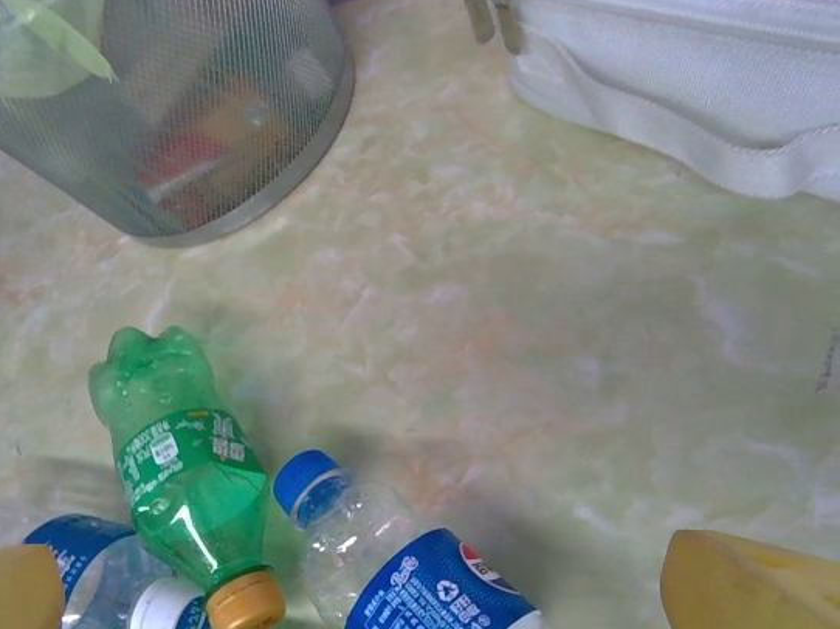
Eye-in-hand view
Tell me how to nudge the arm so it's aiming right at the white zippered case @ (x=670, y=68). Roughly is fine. right by 5 inches / up by 3 inches
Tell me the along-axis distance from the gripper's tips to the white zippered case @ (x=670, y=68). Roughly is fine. 7 inches
